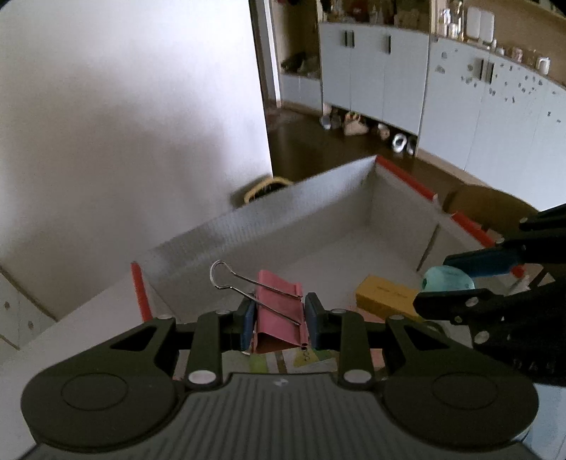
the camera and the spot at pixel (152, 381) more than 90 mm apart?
No
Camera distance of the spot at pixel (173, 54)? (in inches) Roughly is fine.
27 in
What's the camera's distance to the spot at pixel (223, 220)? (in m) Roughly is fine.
0.23 m
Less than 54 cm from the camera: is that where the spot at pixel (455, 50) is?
No
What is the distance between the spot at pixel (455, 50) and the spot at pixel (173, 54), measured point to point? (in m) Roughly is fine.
1.58 m
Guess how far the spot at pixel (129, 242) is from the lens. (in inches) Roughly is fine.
38 in
